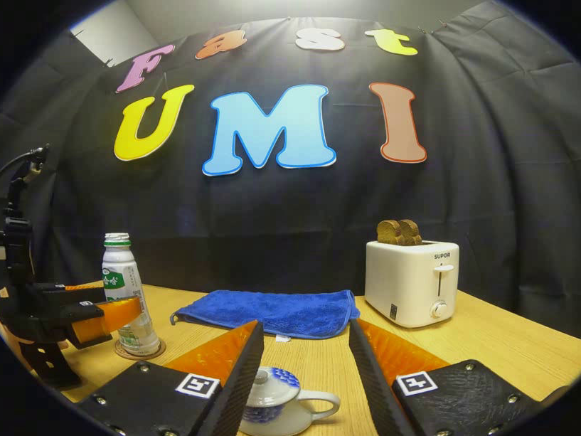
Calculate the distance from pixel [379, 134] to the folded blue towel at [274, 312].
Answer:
Approximately 63.8 centimeters
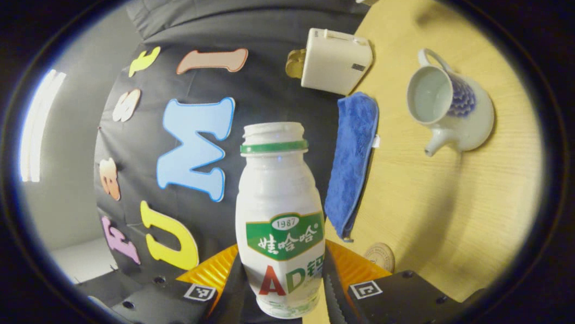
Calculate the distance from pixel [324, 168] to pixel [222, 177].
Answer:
Approximately 30.6 centimeters
